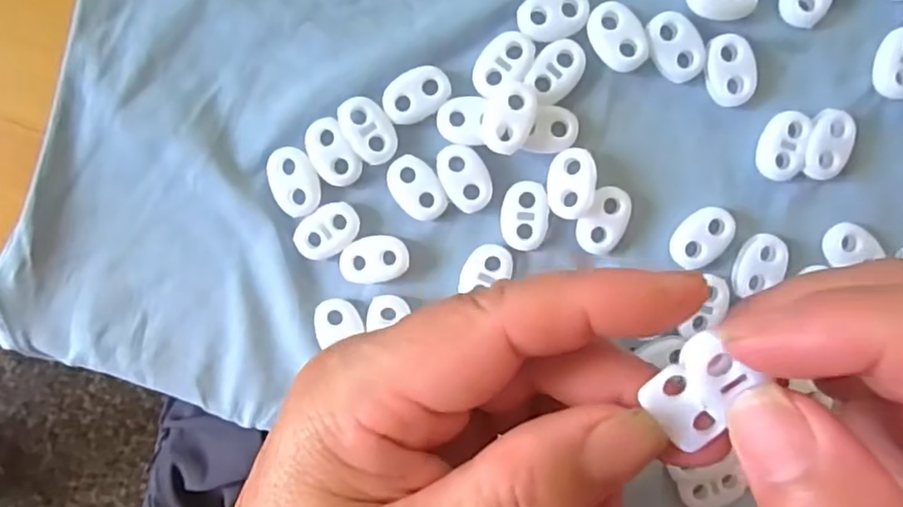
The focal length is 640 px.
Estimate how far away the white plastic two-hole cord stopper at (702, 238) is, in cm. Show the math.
Opposite edges: (673, 261), (730, 213)
Real span ≈ 2.4 cm
Apparent span = √((730 - 673)² + (261 - 213)²) = 75 px
Distance = focal length · real span / apparent span = 640 · 2.4 / 75 = 20.5 cm
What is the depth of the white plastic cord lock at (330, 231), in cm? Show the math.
Opposite edges: (298, 251), (355, 211)
Real span ≈ 2.3 cm
Apparent span = √((355 - 298)² + (251 - 211)²) = 70 px
Distance = focal length · real span / apparent span = 640 · 2.3 / 70 = 21.0 cm
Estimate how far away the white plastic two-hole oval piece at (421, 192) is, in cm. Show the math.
Opposite edges: (398, 158), (433, 220)
Real span ≈ 2.3 cm
Apparent span = √((433 - 398)² + (220 - 158)²) = 71 px
Distance = focal length · real span / apparent span = 640 · 2.3 / 71 = 20.7 cm
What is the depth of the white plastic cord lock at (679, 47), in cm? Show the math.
Opposite edges: (676, 12), (676, 83)
Real span ≈ 2.2 cm
Apparent span = 83 - 12 = 71 px
Distance = focal length · real span / apparent span = 640 · 2.2 / 71 = 19.8 cm
